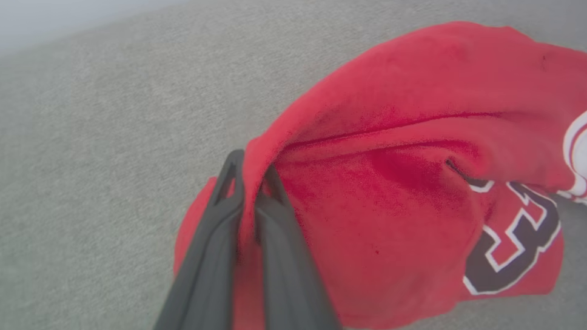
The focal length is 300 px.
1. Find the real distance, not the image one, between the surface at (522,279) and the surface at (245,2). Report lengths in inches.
Approximately 13.7 in
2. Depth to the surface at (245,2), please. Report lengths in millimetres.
Approximately 328 mm
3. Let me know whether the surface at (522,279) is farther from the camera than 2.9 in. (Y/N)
Y
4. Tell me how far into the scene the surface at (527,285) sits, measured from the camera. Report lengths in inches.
Approximately 7.4 in
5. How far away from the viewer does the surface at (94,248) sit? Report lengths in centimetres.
Approximately 19.1 cm
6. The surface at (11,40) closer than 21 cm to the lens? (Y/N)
N
